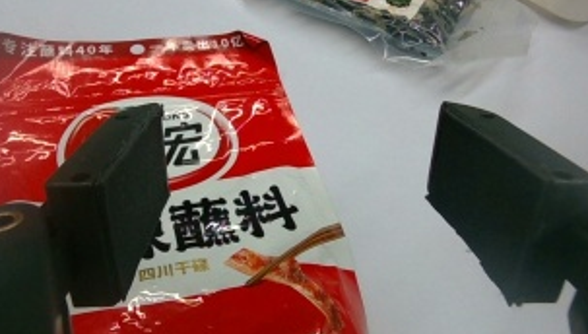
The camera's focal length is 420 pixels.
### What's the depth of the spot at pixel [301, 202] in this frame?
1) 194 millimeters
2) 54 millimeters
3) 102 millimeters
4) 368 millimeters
1

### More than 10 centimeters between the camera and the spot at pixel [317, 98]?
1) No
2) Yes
2

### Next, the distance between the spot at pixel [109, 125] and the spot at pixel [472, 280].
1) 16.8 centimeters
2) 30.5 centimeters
1

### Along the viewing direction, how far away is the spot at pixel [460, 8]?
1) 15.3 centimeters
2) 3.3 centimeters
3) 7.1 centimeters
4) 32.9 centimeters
4

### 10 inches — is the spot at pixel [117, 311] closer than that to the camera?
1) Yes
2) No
1

